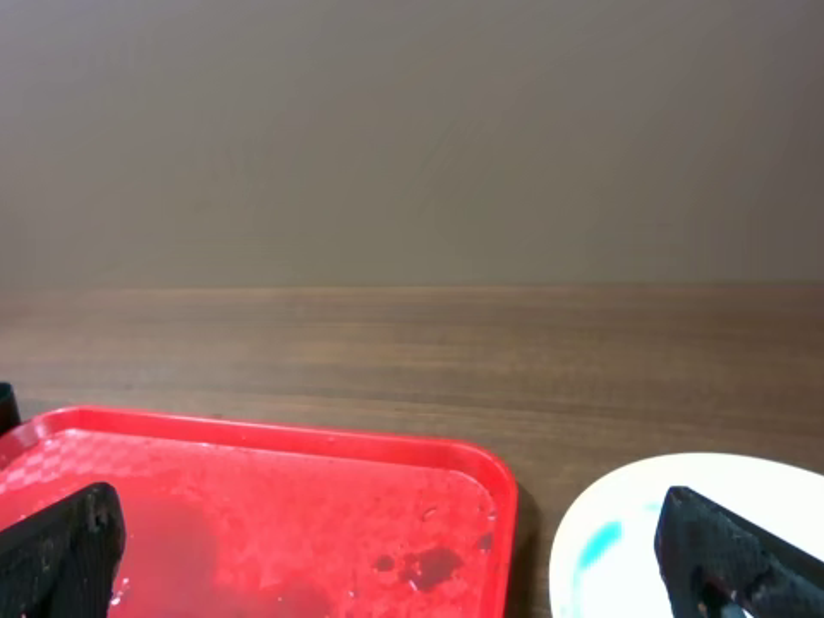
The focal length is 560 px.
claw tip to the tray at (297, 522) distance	267 millimeters
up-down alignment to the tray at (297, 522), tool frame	188 millimeters down
